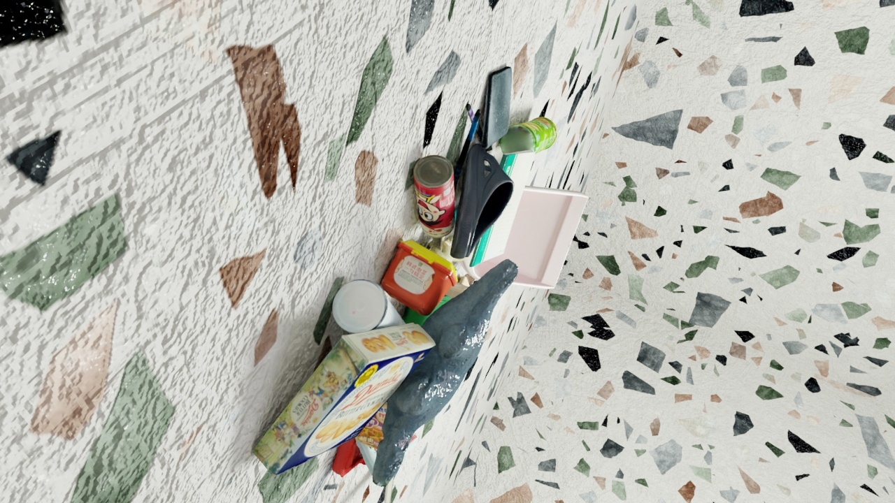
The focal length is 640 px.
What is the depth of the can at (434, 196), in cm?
89.6
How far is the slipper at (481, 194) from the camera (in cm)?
100.8
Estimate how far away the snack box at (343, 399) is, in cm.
76.7
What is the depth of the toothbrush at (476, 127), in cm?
104.3
